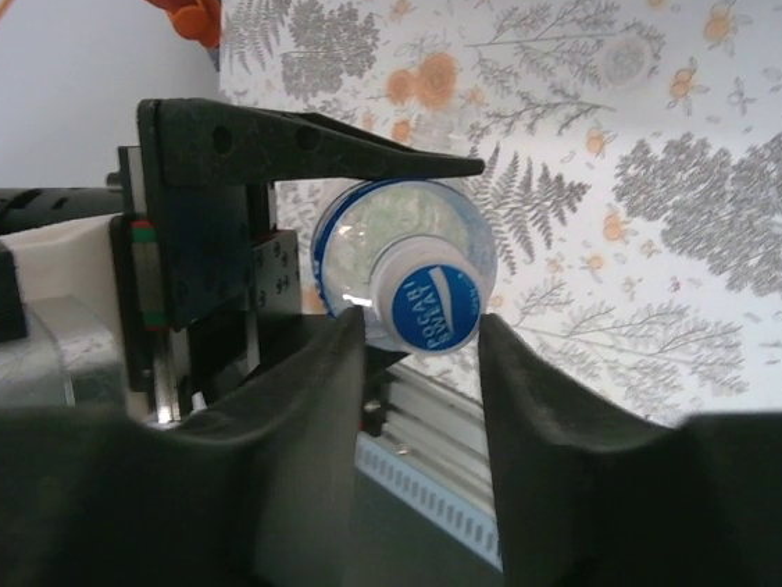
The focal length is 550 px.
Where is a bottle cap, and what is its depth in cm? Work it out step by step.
Position in the image: (427, 288)
Edge pixels: (385, 252), (471, 339)
Size in pixels = √((471 − 385)² + (339 − 252)²) = 122 px
True size ≈ 3.4 cm
Distance from the camera = focal length × true size ÷ size in pixels = 550 × 3.4 ÷ 122 = 15.3 cm
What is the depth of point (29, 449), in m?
0.033
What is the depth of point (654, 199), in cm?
34.4
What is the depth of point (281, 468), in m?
0.064
